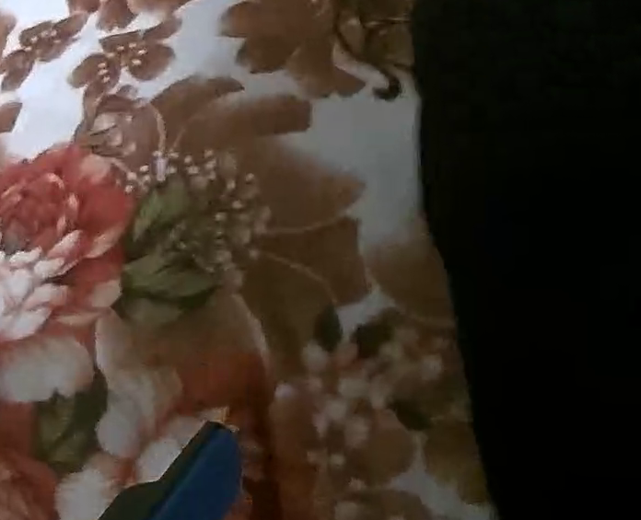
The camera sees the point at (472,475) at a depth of 19.7 centimeters.
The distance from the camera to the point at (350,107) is 30.3 centimeters.
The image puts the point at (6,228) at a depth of 30.7 centimeters.
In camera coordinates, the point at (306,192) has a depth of 27.8 centimeters.
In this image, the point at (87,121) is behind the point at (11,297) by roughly 5.9 centimeters.
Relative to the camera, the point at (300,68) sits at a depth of 32.9 centimeters.
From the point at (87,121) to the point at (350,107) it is 17.4 centimeters.
